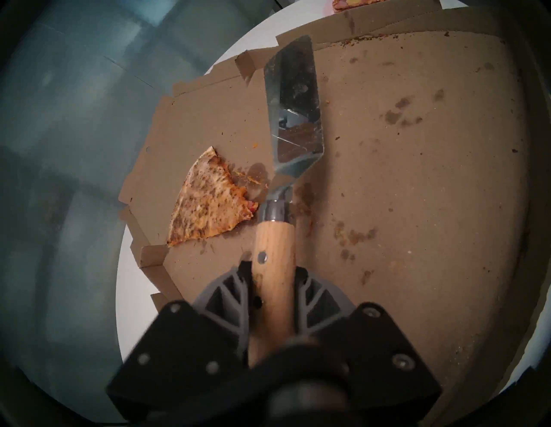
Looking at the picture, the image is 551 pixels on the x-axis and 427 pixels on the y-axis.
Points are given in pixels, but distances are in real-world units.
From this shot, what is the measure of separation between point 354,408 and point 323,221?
152 mm

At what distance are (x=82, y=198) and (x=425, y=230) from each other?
0.87 meters

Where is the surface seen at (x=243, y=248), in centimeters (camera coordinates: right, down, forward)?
(-3.5, 4.2, 24.0)

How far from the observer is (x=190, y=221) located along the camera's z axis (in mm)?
309

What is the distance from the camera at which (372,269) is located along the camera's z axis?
14.8cm

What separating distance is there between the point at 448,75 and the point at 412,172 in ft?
0.34

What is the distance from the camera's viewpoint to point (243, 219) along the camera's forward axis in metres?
0.23

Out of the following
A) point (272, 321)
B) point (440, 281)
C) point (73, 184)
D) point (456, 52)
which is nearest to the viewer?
point (272, 321)

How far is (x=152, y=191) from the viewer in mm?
527

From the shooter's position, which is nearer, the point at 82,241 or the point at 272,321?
the point at 272,321

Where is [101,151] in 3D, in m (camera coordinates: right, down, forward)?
(-0.594, -0.209, 0.631)

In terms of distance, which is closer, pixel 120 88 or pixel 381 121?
pixel 381 121

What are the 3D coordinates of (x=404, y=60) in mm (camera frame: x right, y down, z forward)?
(132, -154, 181)

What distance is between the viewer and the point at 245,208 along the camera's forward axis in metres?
0.23

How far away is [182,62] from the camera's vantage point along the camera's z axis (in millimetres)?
839

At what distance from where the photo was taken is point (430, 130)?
0.491ft

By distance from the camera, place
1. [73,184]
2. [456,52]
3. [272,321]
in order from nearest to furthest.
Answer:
[272,321]
[456,52]
[73,184]

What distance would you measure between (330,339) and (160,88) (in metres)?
1.02

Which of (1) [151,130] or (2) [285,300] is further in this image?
(1) [151,130]

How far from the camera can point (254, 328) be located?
0.10 meters

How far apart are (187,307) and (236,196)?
18.5cm

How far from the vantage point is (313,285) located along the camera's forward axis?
0.334 ft

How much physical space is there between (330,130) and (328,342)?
20.1cm
